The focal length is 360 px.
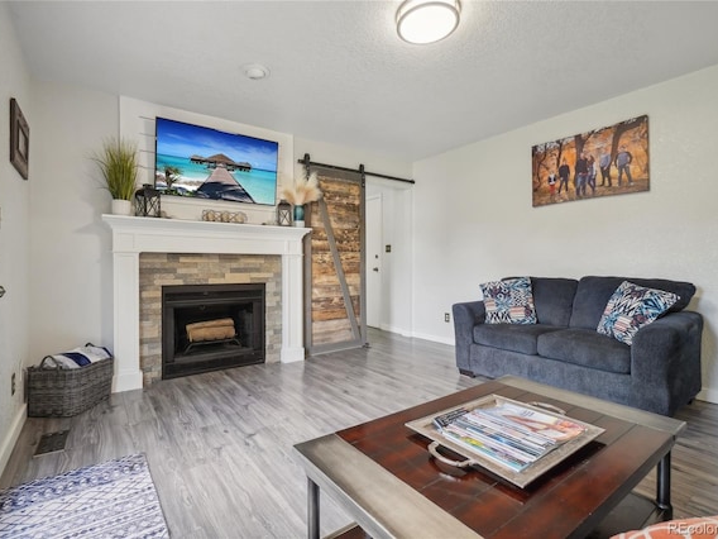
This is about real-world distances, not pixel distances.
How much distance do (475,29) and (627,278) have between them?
2252 millimetres

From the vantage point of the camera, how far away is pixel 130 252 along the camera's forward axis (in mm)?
2811

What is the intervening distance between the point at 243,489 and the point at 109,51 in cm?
278

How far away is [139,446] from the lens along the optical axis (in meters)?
1.92

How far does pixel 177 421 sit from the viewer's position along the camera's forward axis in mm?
2226

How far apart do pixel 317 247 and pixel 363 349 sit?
1.32 meters

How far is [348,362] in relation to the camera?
3.68 metres

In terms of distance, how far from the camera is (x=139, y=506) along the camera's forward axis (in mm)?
1430

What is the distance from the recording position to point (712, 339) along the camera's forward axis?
2713 millimetres

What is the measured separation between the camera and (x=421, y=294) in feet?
16.1

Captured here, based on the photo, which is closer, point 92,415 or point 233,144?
point 92,415

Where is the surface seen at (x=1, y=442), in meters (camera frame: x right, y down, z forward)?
(-1.78, 0.86, 1.70)

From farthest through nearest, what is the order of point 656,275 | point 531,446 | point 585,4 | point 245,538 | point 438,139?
1. point 438,139
2. point 656,275
3. point 585,4
4. point 245,538
5. point 531,446

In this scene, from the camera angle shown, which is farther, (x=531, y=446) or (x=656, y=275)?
(x=656, y=275)

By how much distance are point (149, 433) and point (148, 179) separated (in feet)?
6.93

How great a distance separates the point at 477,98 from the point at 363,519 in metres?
3.21

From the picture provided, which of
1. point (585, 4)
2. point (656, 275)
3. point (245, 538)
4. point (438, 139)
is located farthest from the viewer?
point (438, 139)

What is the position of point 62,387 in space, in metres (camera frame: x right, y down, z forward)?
(-1.93, 0.77, 2.25)

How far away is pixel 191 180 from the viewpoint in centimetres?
320

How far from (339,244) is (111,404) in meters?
2.65

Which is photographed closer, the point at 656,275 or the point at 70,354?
the point at 70,354

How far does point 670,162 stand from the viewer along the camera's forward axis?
291 centimetres

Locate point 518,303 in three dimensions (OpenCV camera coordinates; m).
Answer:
(1.43, 0.30, 3.28)
